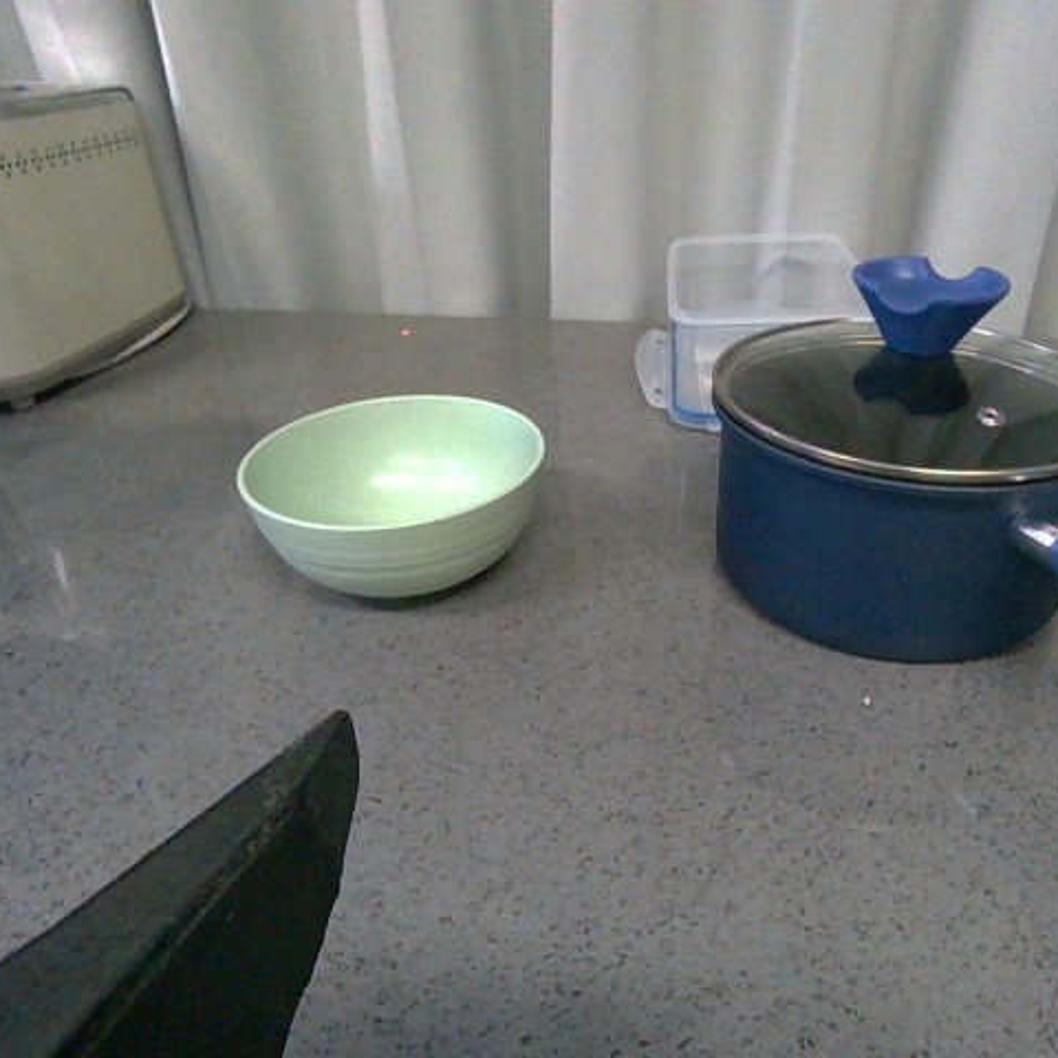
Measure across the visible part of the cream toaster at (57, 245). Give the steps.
Real size ≈ 20.2 cm
Edge pixels: (57, 87), (57, 384)
Size in the image = 384 - 87 = 297 px
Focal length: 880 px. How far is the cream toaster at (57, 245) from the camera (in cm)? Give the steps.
Distance from the camera = focal length * real size / size in the image = 880 * 20.2 / 297 = 59.9 cm
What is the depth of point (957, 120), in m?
0.646
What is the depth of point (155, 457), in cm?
52.1
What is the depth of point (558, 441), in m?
0.536
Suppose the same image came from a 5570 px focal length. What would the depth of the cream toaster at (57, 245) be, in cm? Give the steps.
Distance from the camera = focal length * real size / size in the image = 5570 * 20.2 / 297 = 378.8 cm
